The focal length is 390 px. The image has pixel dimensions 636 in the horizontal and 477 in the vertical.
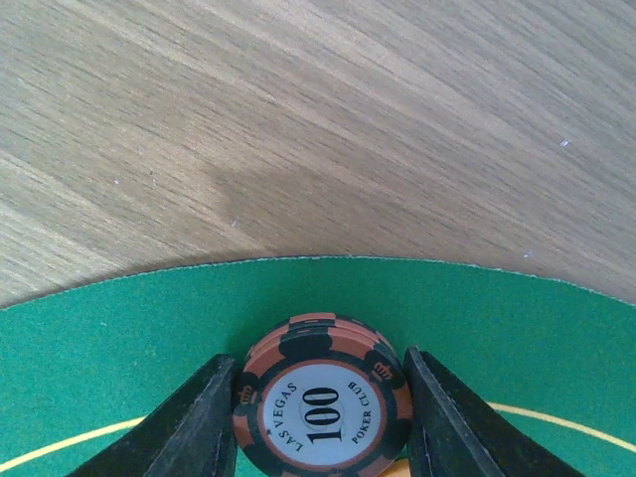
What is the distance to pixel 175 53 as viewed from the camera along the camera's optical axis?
0.09 meters

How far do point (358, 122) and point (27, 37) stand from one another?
79mm

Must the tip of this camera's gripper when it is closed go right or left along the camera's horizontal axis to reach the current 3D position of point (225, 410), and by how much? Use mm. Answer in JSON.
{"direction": "left", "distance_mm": 21}

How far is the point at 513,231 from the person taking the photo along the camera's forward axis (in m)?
0.10

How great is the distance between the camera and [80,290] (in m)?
0.09

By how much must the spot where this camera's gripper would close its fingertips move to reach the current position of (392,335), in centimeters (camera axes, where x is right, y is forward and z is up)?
(1.8, 0.3, 0.9)

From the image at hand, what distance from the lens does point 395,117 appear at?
9.7cm

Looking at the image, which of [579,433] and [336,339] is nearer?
[336,339]

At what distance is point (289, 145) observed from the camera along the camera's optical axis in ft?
0.31

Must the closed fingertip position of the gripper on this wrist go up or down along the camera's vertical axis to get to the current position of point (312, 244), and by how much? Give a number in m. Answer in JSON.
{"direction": "up", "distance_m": 0.032}

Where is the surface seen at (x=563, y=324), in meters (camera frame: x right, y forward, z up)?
(0.065, 0.103, -0.023)

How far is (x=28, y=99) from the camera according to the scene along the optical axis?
90 millimetres

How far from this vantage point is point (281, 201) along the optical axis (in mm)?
96

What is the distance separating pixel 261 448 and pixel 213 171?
6.4 centimetres

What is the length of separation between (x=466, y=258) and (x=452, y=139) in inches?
1.21

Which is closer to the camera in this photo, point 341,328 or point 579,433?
point 341,328

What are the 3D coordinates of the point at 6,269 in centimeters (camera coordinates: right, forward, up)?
(-7.5, 9.2, -0.7)

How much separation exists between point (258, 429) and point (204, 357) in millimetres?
23

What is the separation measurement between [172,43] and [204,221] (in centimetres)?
4.3

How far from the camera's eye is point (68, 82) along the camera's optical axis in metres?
0.09

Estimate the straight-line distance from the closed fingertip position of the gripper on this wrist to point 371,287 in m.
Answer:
0.03

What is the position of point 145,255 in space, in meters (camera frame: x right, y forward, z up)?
(-0.042, 0.095, -0.004)

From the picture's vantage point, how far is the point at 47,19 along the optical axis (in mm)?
89

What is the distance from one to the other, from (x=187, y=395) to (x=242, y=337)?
0.03 metres
